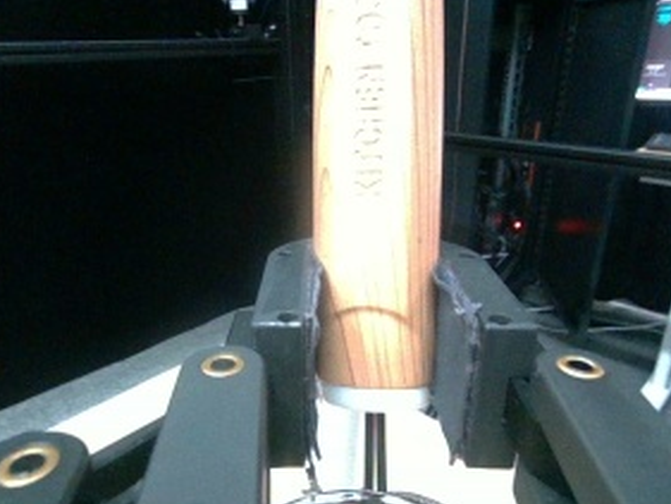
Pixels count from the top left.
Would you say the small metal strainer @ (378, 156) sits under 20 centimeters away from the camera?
Yes.

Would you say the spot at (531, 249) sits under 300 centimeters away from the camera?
Yes.

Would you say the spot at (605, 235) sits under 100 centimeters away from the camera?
No.

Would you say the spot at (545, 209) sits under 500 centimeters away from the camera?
Yes.

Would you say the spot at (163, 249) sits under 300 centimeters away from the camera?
Yes.

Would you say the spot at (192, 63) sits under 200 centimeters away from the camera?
Yes.

